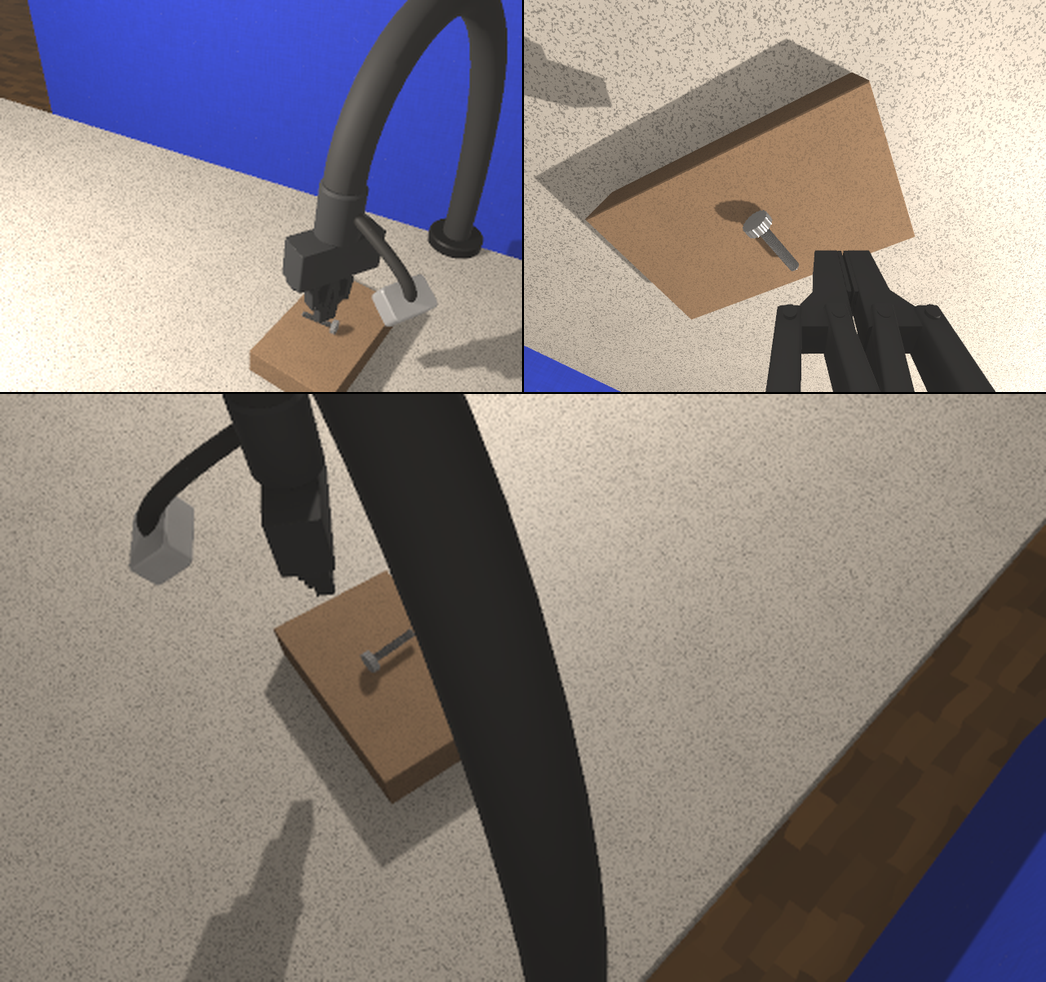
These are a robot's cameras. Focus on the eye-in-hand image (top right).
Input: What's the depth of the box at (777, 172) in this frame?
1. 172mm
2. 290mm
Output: 1.
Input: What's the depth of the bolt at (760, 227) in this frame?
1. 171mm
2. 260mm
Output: 1.
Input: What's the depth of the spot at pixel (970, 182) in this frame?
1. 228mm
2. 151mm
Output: 1.
